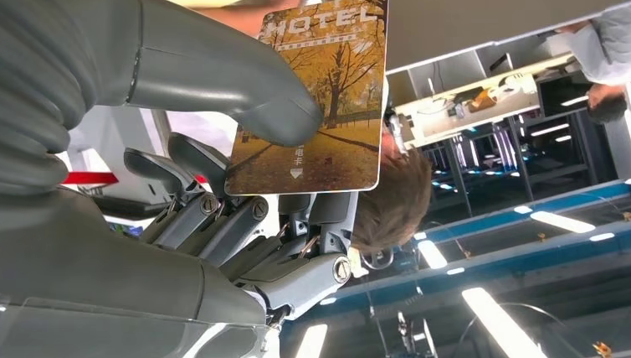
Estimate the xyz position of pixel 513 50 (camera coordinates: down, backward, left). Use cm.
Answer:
(-88.4, -249.6, -136.7)

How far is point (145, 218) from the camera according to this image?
4.073ft

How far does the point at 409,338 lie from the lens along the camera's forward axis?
2.038 meters

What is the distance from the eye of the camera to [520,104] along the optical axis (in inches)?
103.70

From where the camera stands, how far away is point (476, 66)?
2.569 m

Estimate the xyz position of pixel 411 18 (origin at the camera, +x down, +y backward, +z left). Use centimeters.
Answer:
(-14.7, -33.3, -8.8)

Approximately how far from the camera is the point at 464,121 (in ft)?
9.256

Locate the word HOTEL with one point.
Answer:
[322,19]

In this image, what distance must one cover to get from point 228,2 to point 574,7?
0.487m

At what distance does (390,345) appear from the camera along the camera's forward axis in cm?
211.1

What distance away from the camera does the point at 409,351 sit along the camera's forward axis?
201.8cm

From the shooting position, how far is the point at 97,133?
4.189ft
